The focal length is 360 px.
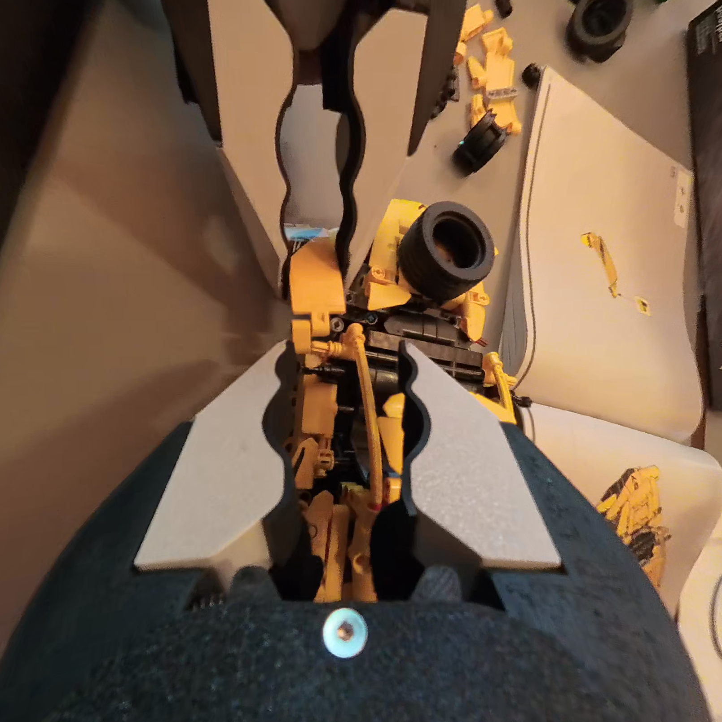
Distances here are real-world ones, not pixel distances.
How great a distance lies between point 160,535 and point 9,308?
159 mm

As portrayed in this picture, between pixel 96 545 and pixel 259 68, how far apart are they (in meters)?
0.140

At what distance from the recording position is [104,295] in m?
0.171

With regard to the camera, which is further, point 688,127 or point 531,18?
point 688,127

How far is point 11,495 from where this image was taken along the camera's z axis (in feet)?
0.481

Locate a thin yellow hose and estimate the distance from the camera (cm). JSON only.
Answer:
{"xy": [371, 419], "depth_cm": 14.5}

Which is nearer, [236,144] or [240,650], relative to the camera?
[240,650]

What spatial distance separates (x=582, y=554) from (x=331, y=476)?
0.396 ft

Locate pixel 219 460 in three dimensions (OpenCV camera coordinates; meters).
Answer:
(-0.032, 0.023, 0.079)

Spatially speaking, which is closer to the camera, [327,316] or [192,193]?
[327,316]

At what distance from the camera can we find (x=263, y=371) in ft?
0.368

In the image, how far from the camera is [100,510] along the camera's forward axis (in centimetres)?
6.7

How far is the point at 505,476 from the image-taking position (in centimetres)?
7.7

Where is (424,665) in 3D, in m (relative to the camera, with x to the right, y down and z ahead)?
(0.008, 0.039, 0.044)

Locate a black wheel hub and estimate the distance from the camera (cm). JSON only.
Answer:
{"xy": [478, 143], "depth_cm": 24.5}

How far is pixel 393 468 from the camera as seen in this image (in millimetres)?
146

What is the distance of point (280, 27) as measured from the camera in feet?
0.387

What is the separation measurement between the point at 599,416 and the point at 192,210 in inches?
11.76

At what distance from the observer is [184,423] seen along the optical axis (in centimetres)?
9.1
